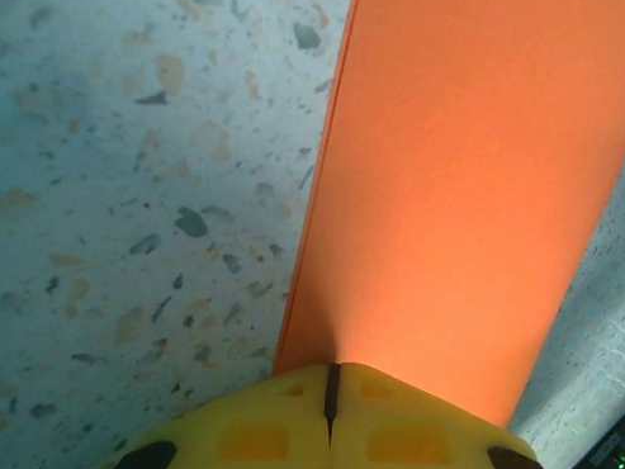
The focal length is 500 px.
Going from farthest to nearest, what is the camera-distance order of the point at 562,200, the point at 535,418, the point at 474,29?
the point at 535,418 > the point at 562,200 > the point at 474,29

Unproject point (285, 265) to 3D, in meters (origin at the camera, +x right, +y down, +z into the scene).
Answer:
(-0.004, 0.005, 0.074)

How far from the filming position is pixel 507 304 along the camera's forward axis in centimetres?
13.6

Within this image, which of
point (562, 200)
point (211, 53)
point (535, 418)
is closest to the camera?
point (211, 53)

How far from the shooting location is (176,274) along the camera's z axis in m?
0.062

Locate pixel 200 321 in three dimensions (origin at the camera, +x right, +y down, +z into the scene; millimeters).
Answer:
(-15, 12, 69)

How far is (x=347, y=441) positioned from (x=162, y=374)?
1.04 inches

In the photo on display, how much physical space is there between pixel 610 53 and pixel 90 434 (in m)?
0.126

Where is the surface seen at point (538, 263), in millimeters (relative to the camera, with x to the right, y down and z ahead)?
(64, 8, 138)

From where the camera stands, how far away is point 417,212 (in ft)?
0.290

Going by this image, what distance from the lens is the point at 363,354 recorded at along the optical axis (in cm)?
9.9

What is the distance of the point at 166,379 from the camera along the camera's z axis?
0.229ft

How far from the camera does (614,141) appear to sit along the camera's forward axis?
134mm

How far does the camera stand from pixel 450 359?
12.9 cm

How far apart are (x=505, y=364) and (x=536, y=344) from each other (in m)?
0.021

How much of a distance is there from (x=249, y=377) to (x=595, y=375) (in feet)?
0.819

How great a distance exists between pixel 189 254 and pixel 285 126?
0.066ft

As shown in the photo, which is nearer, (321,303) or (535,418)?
(321,303)

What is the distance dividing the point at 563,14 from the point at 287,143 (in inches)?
2.54

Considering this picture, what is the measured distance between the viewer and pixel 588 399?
0.925ft

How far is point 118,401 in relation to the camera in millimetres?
66

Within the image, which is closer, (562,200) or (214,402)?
(214,402)

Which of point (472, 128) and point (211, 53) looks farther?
point (472, 128)
